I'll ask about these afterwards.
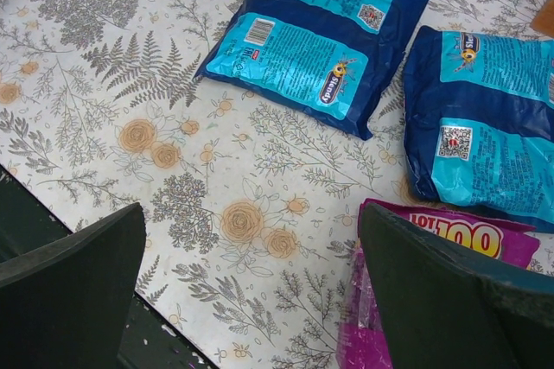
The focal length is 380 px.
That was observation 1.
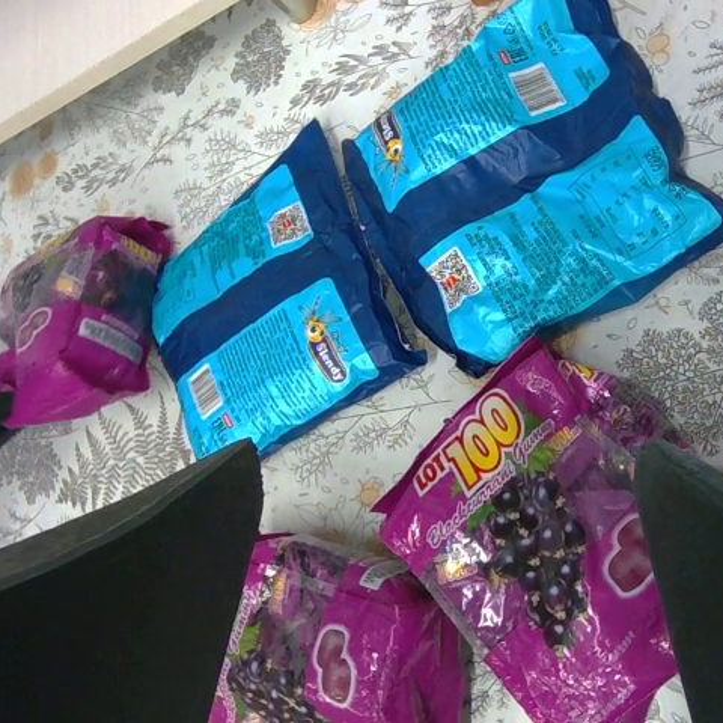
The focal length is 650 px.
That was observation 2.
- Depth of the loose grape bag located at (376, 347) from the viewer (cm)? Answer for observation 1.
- About 25.0 cm from the camera.
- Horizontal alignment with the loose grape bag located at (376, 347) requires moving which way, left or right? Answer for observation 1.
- Right.
